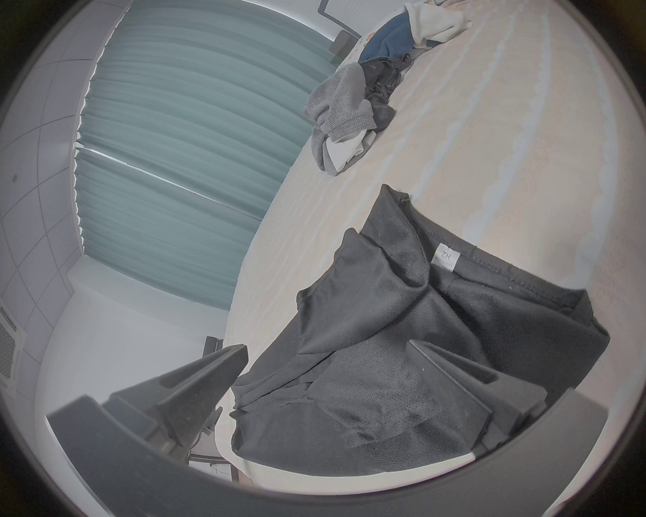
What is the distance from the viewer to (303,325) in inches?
8.82

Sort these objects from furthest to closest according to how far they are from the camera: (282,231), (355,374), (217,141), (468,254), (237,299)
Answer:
(217,141)
(237,299)
(282,231)
(355,374)
(468,254)

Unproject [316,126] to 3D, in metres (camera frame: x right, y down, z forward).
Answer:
(-0.014, -0.303, 0.339)

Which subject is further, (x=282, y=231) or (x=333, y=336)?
(x=282, y=231)

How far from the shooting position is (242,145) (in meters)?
1.202

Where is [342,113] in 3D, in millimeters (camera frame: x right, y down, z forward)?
(32, -240, 236)

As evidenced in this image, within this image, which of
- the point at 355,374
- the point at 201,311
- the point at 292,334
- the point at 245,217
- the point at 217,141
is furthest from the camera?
the point at 201,311

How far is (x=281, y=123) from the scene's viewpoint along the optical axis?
3.815 feet

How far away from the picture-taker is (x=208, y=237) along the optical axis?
63.78 inches

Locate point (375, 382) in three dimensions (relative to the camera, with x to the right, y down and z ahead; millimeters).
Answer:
(39, 93, 111)

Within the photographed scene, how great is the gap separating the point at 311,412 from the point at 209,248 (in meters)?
1.996

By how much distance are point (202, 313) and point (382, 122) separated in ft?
9.167

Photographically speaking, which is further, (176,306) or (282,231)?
(176,306)

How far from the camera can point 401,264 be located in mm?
130

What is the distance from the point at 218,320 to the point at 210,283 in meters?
0.615

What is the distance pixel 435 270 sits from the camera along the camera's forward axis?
10.9cm

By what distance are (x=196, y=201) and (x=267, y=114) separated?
100.1cm

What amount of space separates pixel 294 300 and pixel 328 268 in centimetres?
11.5

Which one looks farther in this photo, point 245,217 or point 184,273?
point 184,273

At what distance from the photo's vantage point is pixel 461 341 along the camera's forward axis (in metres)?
0.078

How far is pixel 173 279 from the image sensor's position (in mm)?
1809

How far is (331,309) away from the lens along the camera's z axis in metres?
0.192

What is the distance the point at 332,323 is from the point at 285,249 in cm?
32.3
